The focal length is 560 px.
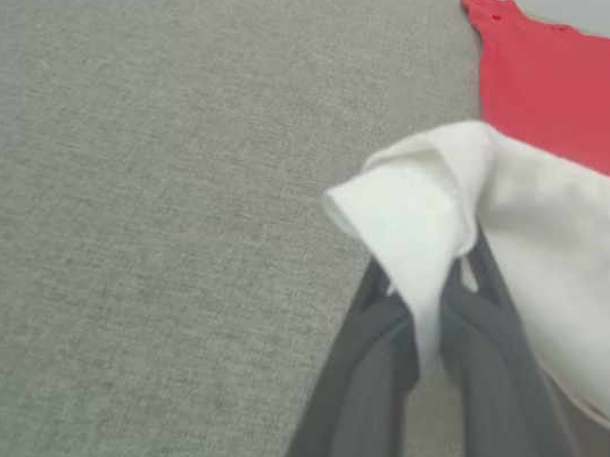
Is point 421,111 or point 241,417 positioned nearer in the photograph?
point 241,417

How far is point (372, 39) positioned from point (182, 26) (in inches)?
4.10

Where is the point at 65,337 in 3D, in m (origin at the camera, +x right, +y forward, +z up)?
(-0.070, 0.196, -0.032)

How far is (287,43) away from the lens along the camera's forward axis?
313 millimetres

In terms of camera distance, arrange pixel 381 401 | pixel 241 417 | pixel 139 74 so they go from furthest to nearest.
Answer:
pixel 139 74 → pixel 241 417 → pixel 381 401

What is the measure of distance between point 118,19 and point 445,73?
0.571 ft

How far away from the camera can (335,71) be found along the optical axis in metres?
0.297

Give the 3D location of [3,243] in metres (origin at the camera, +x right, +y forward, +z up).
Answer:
(-0.097, 0.215, -0.004)

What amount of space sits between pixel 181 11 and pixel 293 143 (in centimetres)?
12.6

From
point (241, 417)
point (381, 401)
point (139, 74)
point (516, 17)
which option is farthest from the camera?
point (516, 17)

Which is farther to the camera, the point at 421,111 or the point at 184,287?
the point at 421,111

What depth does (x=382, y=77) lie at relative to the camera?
0.299m

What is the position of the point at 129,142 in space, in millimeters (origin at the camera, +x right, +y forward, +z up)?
(-69, 248, 35)

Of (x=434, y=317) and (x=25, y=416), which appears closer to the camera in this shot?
(x=434, y=317)

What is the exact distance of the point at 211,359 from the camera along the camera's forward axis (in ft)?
0.627

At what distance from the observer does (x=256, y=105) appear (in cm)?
27.1

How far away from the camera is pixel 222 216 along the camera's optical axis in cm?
22.5

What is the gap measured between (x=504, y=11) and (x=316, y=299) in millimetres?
300

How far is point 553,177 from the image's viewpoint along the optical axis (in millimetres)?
102

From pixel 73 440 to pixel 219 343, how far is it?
45mm

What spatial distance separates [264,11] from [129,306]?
0.207 metres

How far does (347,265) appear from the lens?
0.699 ft

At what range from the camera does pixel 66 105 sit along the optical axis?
261mm
